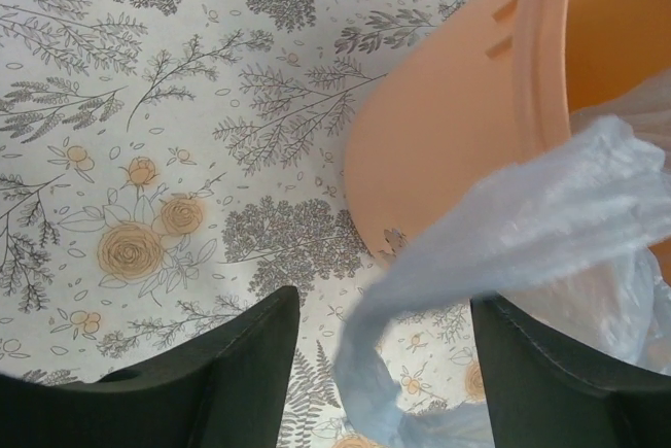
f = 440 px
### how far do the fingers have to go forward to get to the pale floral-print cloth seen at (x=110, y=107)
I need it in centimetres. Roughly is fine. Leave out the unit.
17

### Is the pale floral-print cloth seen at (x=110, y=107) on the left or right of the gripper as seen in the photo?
left

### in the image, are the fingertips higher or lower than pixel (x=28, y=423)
higher

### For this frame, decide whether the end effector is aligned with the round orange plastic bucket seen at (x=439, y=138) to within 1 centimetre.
nope

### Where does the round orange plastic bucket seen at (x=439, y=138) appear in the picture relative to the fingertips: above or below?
above

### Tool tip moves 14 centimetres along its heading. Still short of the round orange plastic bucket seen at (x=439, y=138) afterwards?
nope

